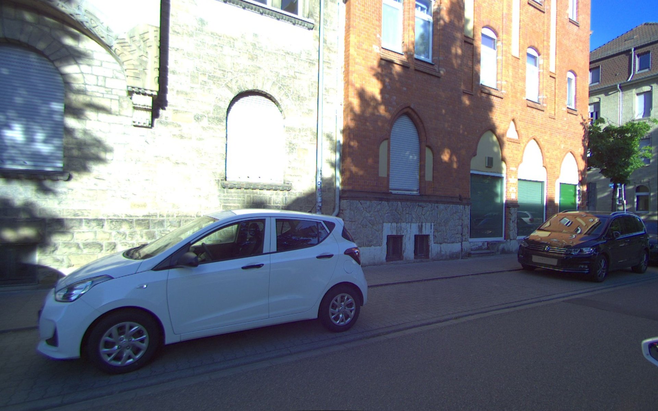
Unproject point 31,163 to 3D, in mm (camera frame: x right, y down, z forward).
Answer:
(-5156, -734, 5790)

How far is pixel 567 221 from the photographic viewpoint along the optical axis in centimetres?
1012

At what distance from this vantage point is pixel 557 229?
855cm

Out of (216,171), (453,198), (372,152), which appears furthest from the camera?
(453,198)

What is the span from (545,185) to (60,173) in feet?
51.2

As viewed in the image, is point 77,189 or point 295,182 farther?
point 295,182

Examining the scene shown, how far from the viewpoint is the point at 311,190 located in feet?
27.1

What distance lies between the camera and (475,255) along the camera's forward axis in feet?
35.0

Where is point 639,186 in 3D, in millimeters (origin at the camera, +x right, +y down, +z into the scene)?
(28102, -1889, 30796)

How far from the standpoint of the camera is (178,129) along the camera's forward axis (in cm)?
675

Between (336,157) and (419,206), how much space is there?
2948 mm

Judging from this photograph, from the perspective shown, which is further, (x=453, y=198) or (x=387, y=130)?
(x=453, y=198)

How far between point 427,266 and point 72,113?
26.1 feet

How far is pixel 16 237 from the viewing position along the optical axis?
554 cm

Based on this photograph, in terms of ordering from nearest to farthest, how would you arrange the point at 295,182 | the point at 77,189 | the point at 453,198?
the point at 77,189 → the point at 295,182 → the point at 453,198

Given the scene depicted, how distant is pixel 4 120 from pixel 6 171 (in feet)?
2.77

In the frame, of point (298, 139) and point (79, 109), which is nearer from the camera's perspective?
point (79, 109)

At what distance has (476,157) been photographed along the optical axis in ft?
38.1

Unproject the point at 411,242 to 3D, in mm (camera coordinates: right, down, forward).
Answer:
(2477, 1019, 10444)

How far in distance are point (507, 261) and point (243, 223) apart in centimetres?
812

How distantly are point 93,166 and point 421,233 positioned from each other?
319 inches

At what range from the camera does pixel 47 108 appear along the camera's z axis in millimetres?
5881

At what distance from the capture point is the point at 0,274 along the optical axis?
18.5ft
